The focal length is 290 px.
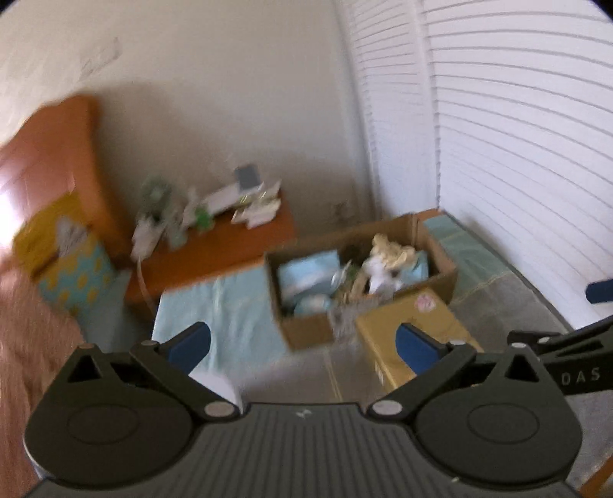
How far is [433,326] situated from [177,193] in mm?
916

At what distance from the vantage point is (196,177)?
0.907m

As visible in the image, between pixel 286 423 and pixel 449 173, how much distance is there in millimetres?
550

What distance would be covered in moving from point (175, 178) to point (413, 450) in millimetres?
1009

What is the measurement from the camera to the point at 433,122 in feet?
1.507

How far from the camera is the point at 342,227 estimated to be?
3.759ft

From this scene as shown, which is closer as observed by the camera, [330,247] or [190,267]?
[330,247]

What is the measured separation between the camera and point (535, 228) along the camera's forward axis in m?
0.301

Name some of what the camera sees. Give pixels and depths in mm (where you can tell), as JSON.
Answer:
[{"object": "headboard", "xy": [50, 153]}, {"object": "cardboard box", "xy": [360, 276], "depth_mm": 378}]

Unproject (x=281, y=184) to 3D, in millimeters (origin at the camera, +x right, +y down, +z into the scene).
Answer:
(-70, -238, 903)

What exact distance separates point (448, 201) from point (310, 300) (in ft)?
1.236

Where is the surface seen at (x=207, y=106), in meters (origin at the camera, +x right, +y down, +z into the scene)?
(-0.308, -0.487, 0.791)

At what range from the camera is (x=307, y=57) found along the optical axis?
764mm

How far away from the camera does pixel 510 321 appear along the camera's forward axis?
28.1cm

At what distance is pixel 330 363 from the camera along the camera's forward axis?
0.320 meters

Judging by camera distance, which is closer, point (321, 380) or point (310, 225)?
point (321, 380)

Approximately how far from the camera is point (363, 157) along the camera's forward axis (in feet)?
3.192

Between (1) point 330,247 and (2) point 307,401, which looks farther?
(1) point 330,247
